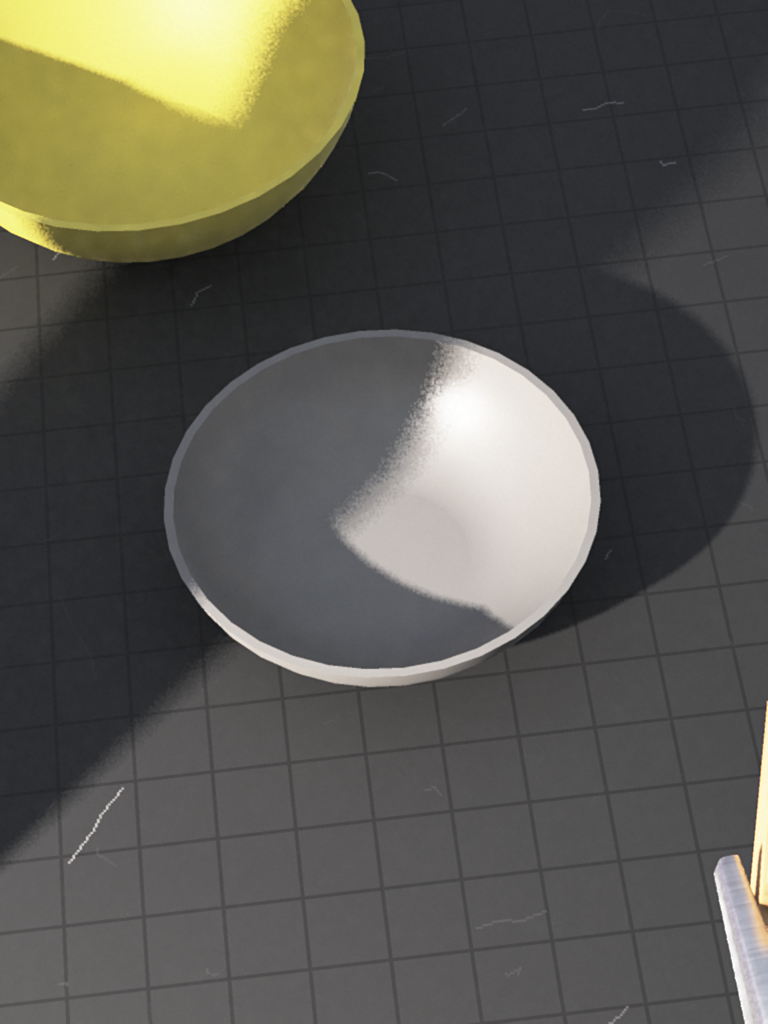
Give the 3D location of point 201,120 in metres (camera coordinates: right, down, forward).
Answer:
(-0.069, -0.148, 1.024)

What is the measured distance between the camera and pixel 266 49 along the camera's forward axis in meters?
1.022

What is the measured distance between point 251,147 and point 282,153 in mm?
16

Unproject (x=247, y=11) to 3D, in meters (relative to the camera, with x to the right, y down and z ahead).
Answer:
(-0.052, -0.189, 1.024)

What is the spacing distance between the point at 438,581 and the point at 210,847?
0.120m

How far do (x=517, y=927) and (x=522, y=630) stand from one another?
91 millimetres

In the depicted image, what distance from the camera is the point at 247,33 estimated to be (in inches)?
40.40

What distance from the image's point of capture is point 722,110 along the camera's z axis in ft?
3.348

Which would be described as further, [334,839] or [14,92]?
[14,92]

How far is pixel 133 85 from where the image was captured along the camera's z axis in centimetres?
103.5

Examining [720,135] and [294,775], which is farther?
[720,135]

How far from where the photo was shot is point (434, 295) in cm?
97.1

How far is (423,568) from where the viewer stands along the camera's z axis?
893mm

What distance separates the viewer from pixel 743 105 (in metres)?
1.022

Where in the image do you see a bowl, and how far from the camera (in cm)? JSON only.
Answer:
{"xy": [382, 506], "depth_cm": 91.0}

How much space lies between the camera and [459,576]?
2.922 feet

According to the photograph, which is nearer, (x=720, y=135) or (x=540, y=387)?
(x=540, y=387)

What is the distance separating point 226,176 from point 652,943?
34.9 centimetres
